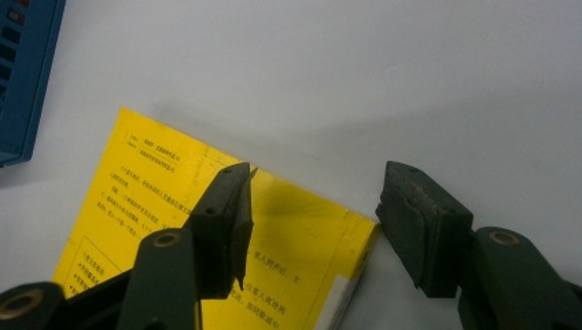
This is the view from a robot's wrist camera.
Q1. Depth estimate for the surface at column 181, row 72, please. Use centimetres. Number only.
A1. 18.1

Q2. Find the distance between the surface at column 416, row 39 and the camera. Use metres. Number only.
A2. 0.119

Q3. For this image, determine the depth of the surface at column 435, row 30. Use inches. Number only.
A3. 4.6

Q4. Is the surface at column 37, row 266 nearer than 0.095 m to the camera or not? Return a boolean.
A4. false

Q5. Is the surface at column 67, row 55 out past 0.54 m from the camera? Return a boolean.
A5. false

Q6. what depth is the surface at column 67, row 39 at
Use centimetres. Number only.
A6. 26.2

